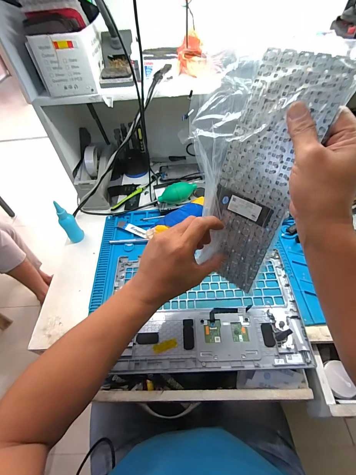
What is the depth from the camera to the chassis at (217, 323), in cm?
46.2
